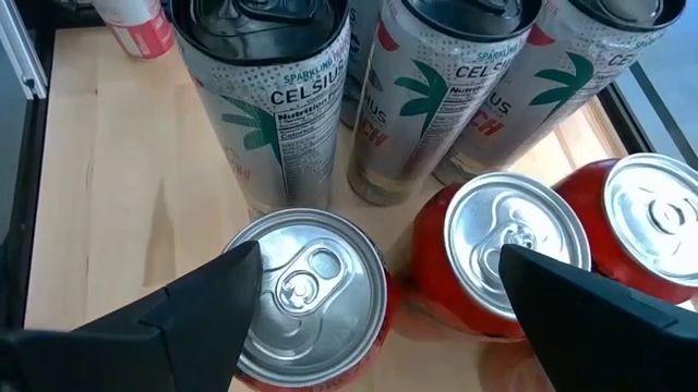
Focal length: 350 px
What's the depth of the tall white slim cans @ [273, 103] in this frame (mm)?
112 mm, roughly.

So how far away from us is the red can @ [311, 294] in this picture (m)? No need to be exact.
Approximately 0.11 m.

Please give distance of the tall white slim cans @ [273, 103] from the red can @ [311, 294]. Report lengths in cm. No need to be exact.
About 6 cm.

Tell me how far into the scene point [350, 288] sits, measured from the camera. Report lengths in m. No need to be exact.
Close to 0.11 m.

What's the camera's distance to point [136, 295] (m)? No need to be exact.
Its depth is about 0.35 m.

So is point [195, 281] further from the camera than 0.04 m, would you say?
yes

